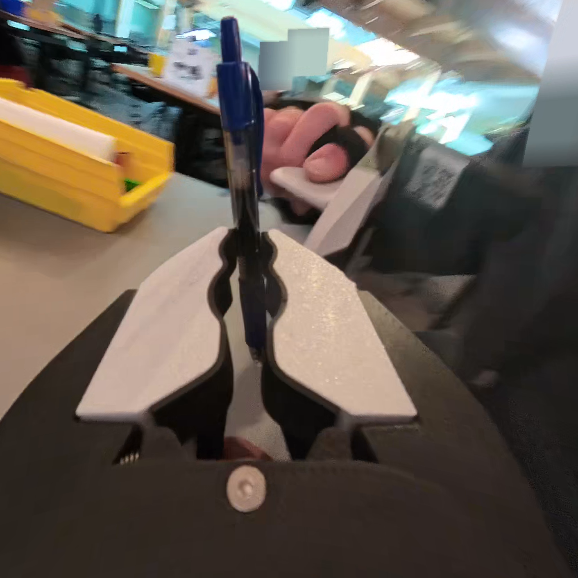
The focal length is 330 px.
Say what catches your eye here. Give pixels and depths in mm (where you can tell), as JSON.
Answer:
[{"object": "pen", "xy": [240, 164], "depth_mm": 108}, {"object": "white roll", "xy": [34, 122]}, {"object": "yellow bin", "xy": [26, 155], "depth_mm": 354}]

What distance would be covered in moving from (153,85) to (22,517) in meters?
1.879

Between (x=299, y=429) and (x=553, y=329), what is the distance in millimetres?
273

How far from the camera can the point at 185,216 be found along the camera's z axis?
568 millimetres

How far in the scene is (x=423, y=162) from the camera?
0.248m

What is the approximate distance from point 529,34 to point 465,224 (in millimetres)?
5215

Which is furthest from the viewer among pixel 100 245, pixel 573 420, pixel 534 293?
pixel 100 245

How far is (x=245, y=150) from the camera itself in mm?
105

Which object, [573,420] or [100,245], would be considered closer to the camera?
[573,420]

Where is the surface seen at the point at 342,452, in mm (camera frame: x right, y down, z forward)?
(8, 27, 61)

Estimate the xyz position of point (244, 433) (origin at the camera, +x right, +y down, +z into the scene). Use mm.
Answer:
(-41, 119, 286)

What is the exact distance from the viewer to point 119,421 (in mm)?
61

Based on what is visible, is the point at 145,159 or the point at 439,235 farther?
the point at 145,159

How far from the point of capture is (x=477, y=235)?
253 mm

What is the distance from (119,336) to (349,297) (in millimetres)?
61

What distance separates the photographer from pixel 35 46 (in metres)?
2.936

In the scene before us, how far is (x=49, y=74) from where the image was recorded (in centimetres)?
317.8

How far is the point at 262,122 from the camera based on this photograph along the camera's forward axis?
11.3 cm
